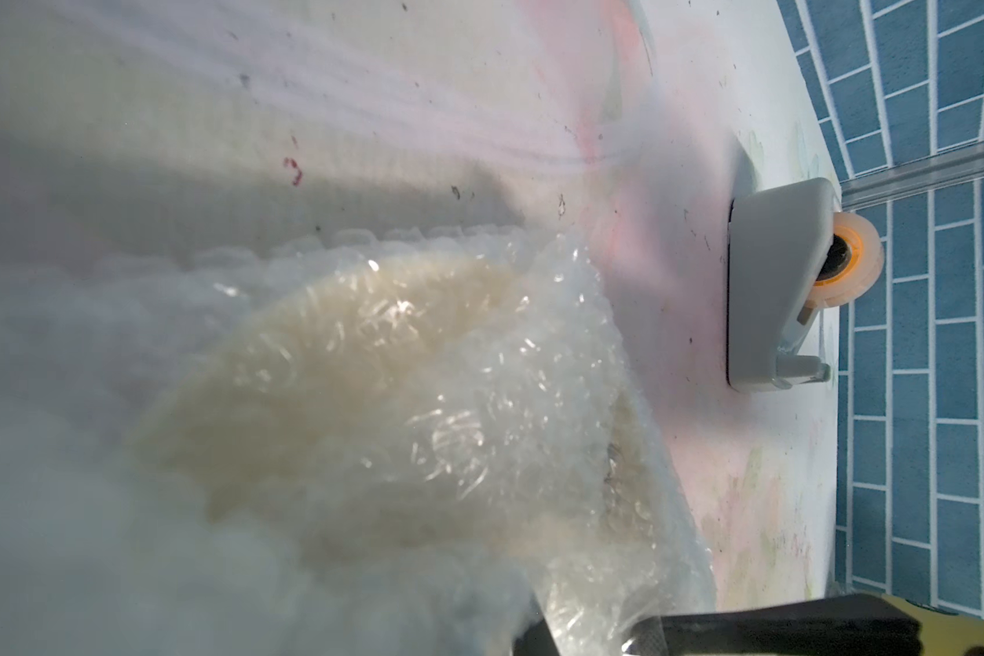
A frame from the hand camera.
Q: How far laterally do the gripper fingers have to travel to be aligned with the tape dispenser @ (x=773, y=288) (centimeters)? Digits only. Count left as positive.
A: -15.8
Q: If the hand keeps moving straight where it points, how far until the fingertips are level with the tape dispenser @ (x=773, y=288) (centimeters)? Digits only.
A: 15.8
Q: In the tool frame, what's the up-or-down component of the offset to the tape dispenser @ (x=773, y=288) from the tool axis (centimeters)? Digits only. Count up as positive.
A: +2.1
